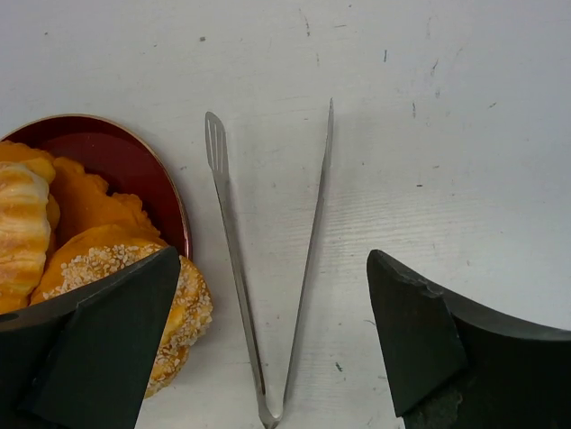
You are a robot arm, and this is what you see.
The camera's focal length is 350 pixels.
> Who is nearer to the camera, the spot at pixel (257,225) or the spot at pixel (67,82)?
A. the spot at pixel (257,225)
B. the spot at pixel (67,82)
A.
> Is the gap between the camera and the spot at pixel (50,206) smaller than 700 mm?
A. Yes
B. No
A.
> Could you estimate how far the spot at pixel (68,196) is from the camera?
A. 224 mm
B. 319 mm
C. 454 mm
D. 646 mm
B.
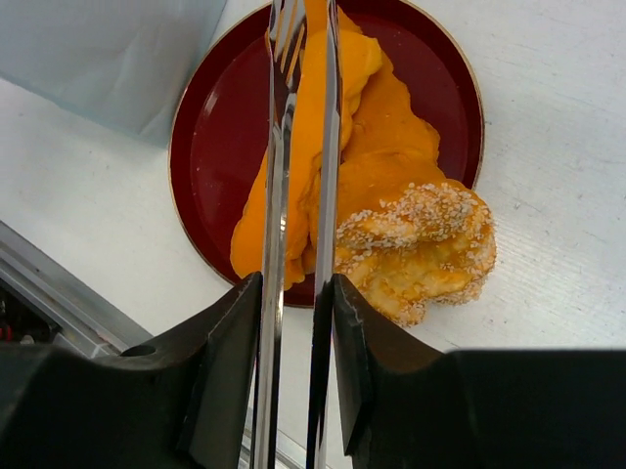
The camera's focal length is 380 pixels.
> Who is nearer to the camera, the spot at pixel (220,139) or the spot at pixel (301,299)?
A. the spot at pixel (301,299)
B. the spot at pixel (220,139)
A.
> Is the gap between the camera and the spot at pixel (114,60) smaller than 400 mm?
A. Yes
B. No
A.
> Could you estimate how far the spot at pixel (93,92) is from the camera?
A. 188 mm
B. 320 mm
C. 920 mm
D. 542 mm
B.
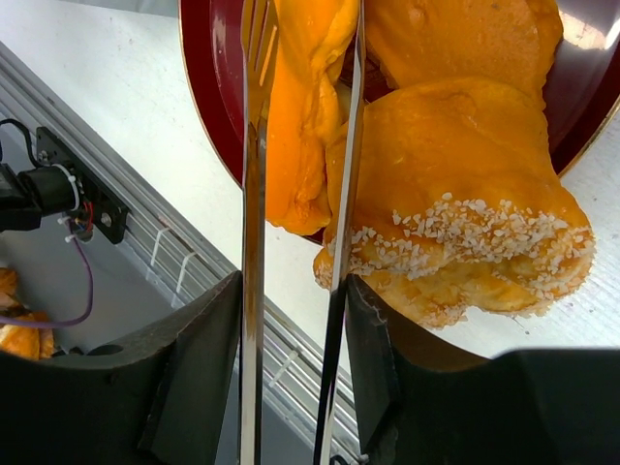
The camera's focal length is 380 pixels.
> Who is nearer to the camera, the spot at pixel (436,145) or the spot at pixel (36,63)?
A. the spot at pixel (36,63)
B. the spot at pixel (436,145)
B.
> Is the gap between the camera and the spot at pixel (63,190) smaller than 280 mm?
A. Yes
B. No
B.
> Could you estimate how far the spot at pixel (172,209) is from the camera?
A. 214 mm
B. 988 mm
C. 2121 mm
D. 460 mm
D.
